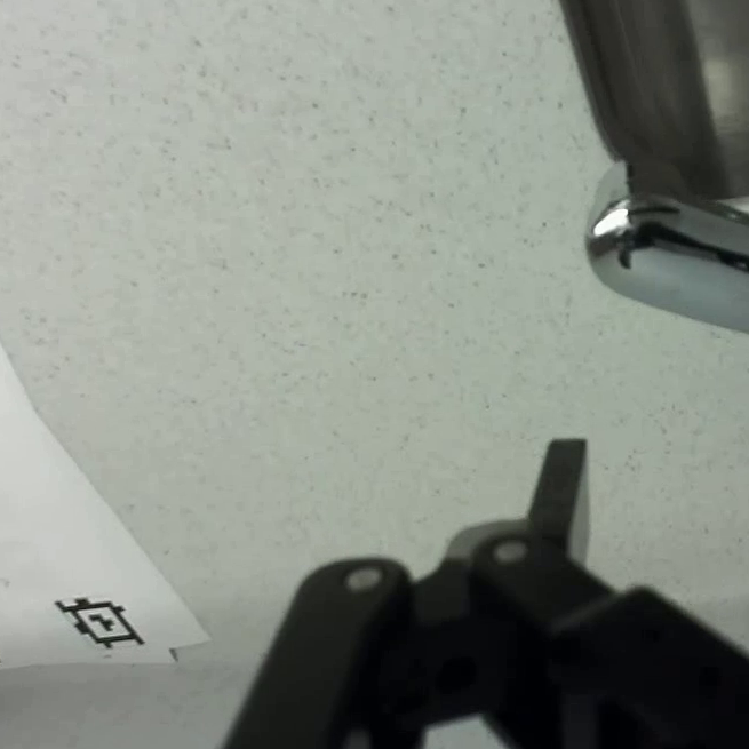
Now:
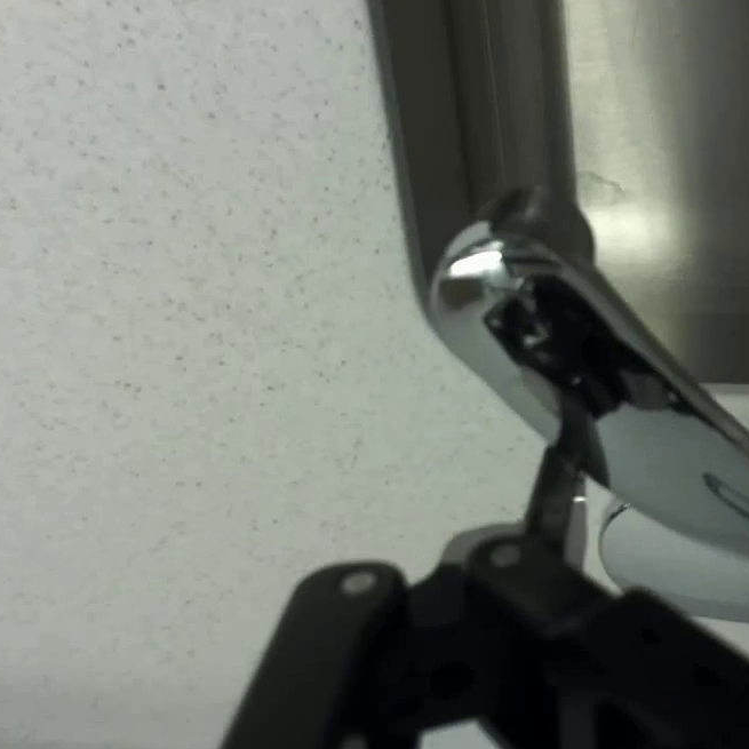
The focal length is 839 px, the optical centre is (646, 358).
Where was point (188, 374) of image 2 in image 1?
[405, 271]
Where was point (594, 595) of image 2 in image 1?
on the gripper
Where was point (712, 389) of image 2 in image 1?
out of view
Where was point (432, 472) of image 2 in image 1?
[640, 314]
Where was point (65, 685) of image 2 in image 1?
hidden
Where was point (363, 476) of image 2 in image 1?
[577, 332]
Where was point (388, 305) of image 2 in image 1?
[577, 157]
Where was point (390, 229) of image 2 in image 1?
[569, 78]
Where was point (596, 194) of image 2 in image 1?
[711, 41]
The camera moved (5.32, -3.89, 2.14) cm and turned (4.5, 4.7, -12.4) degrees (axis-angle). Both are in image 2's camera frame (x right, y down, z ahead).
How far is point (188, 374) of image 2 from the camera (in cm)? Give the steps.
Same point in image 1: (405, 271)
Lens distortion: small
Without the rotation = (405, 271) rotated by (-4.5, -4.7, 12.4) degrees = (349, 277)
Disparity in x = 349 - 188 = 161 px
Pixels from centre = 349 - 646 = -297 px
Depth = (focal length * move right - pixels from centre * move ahead) / disparity = (839 * 5.32 - (-297) * 2.14) / 161 = (4463.48 - (-635.58)) / 161 = 5099.06 / 161 = 31.7 cm
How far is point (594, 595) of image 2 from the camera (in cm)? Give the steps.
Same point in image 1: it moves with the camera, so can't triangulate
Depth by eye ≈ 10.0 cm
